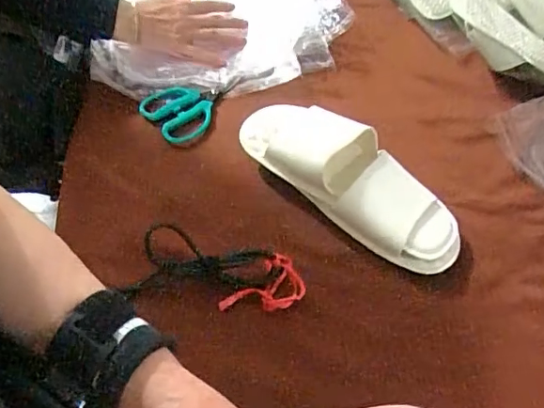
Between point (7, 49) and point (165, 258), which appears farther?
point (7, 49)

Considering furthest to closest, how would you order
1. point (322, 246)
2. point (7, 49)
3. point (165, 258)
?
1. point (7, 49)
2. point (322, 246)
3. point (165, 258)

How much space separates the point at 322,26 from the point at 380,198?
32.9cm

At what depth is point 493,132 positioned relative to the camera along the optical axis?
70.4 centimetres

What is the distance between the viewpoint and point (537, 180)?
0.672 m

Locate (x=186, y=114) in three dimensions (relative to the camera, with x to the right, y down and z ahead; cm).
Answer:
(-11.4, -11.9, 69.3)

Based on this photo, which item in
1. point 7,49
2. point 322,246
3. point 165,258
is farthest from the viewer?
point 7,49

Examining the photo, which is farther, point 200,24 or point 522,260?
point 200,24

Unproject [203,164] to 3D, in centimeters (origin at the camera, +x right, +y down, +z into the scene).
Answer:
(-8.9, -5.0, 67.2)

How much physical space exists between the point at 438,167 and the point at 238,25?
349mm

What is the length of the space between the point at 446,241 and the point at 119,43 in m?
0.498

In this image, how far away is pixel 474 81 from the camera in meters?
0.755

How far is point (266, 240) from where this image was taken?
2.079 ft

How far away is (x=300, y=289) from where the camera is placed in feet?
1.839

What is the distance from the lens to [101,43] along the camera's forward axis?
28.57 inches

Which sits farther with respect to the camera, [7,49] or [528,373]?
[7,49]

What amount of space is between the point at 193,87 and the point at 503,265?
0.447 m

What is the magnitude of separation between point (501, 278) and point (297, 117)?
30.1 cm

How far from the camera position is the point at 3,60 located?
690 millimetres

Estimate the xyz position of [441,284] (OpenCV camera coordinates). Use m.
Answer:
(0.189, 0.090, 0.600)

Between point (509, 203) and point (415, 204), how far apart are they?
0.141 metres

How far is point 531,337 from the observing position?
0.579 m

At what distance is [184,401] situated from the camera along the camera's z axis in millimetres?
302
